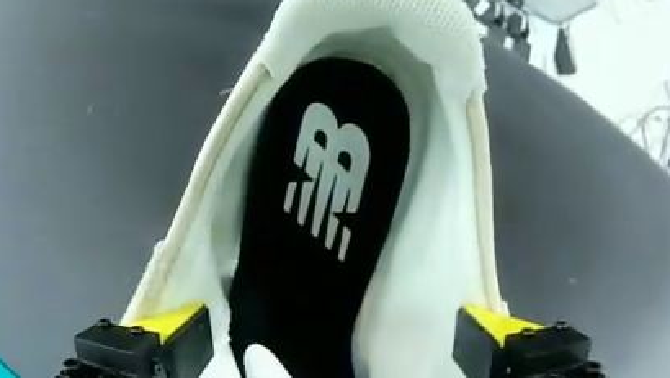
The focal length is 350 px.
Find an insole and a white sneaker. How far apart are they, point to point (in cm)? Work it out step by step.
Insole: pixel (329, 161), depth ≈ 13.6 cm
White sneaker: pixel (329, 233), depth ≈ 14.2 cm
Offset in the image plane ≈ 2.9 cm
Depth offset = 14.2 - 13.6 = 0.6 cm
Distance = sqrt(offset in the image plane^2 + depth offset^2) = sqrt(2.9^2 + 0.6^2) = 3.0 cm
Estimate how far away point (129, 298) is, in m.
0.177
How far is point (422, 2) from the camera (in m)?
0.077
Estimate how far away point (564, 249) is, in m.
0.185
